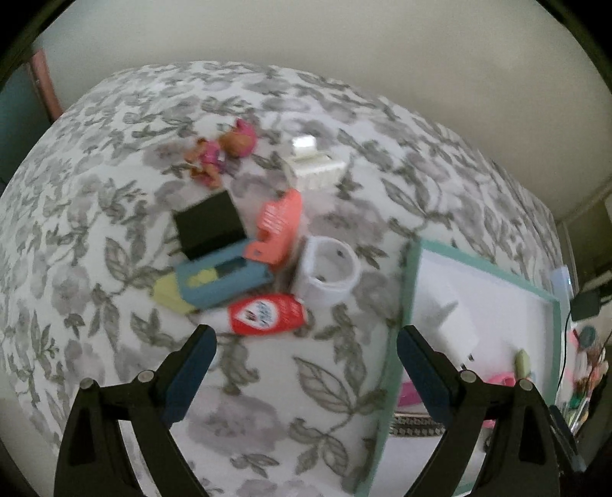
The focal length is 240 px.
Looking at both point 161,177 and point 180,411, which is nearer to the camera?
point 180,411

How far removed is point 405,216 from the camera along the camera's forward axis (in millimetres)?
222

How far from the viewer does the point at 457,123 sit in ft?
1.08

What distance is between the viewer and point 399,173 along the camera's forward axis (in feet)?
0.79

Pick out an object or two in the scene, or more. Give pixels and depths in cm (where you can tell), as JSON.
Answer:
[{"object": "black block", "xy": [209, 224], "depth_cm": 16.5}, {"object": "small doll", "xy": [229, 149], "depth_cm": 20.0}, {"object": "floral bedspread", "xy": [115, 153]}, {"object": "coral clip", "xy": [277, 226], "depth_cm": 17.7}, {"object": "white ring-shaped band", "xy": [329, 272]}, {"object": "teal-rimmed tray", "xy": [407, 306], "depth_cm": 16.7}]

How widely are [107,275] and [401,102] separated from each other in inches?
19.45

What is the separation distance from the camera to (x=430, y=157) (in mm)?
270

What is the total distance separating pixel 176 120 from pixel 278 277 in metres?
0.27

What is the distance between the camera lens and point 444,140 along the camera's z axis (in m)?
0.30

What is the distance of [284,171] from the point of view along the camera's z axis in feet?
0.70

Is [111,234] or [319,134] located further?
[319,134]

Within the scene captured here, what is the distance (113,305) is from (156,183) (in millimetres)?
131

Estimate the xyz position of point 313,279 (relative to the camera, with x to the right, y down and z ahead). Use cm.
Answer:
(0.5, 1.1, 14.5)

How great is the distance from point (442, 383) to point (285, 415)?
0.12 m

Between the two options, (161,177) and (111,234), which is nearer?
(111,234)

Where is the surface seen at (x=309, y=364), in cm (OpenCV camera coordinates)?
(0.4, 7.5, 16.3)

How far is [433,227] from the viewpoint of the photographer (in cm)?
22.2

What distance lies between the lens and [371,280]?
19.3 cm
